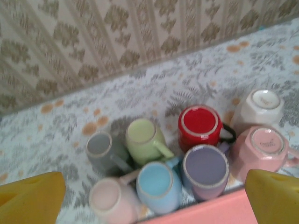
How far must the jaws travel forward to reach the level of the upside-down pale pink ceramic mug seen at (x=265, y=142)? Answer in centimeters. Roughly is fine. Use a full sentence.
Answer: Counting only the direction the gripper points, the upside-down pale pink ceramic mug seen at (x=265, y=142) is ahead of the jaw tips by 17 cm.
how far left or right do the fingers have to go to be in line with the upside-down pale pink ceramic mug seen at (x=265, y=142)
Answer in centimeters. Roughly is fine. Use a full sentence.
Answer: The lateral offset of the upside-down pale pink ceramic mug seen at (x=265, y=142) from the gripper fingertips is 18 cm to the right.
